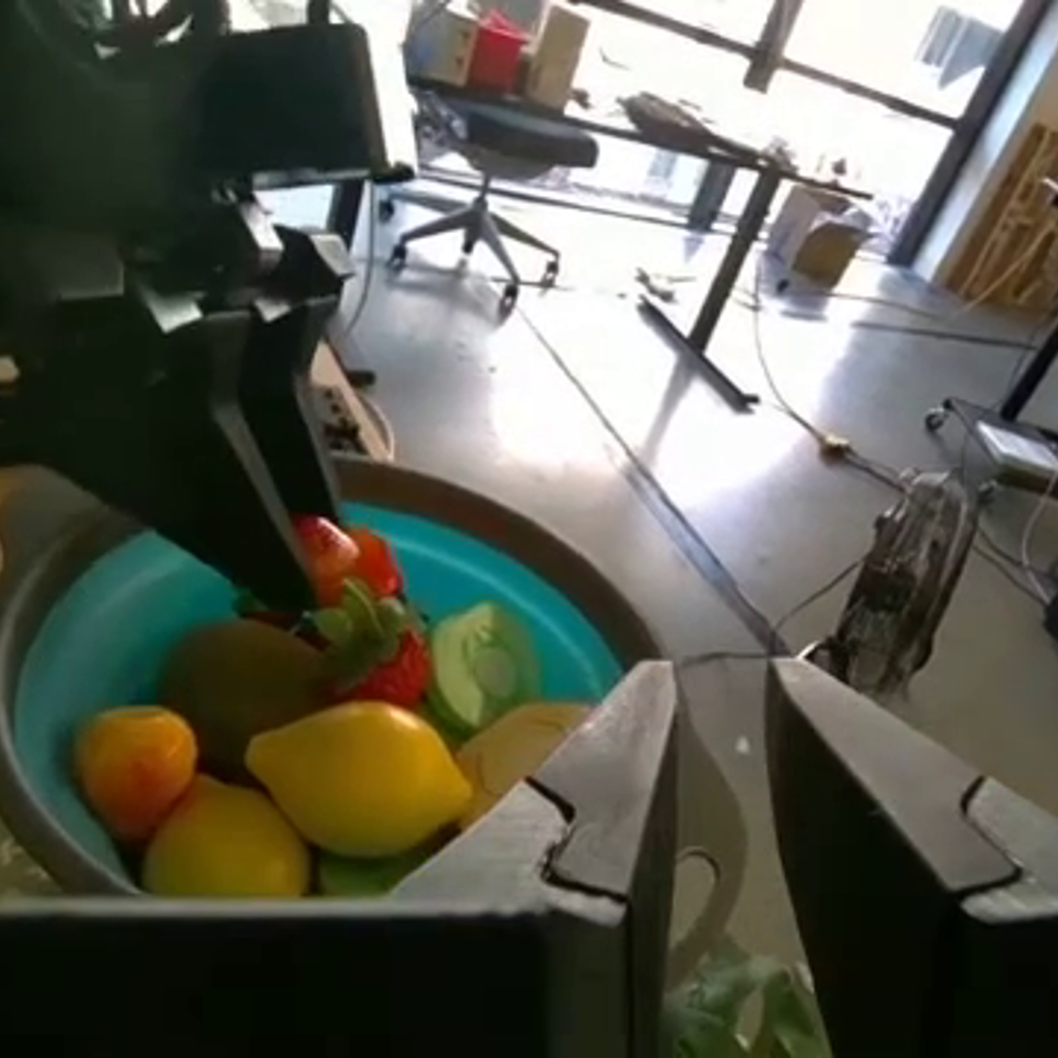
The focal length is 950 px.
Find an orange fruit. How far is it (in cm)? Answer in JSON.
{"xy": [133, 739], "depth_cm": 24.7}
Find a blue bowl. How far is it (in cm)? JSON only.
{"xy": [86, 615], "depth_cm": 27.3}
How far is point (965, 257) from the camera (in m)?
5.64
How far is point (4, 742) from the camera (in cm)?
21.3
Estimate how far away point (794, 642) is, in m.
2.32
